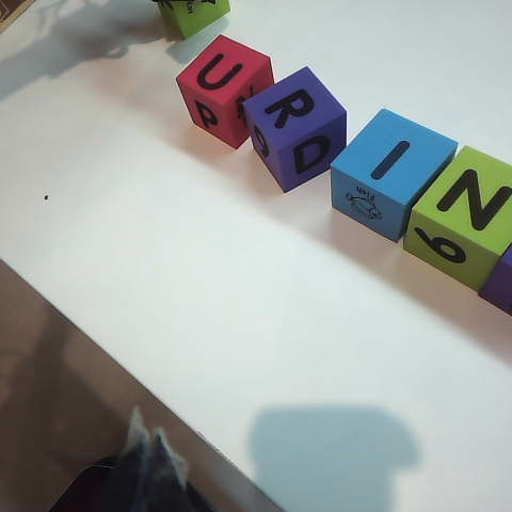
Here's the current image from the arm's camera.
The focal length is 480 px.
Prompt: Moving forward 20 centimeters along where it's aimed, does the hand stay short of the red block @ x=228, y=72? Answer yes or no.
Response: yes

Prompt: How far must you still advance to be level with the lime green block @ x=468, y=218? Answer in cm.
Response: 17.0

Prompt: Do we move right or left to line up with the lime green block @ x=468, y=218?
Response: right

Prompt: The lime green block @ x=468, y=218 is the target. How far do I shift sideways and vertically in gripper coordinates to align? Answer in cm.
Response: 15.0 right; 3.6 down

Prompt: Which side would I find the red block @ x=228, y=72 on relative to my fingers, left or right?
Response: right

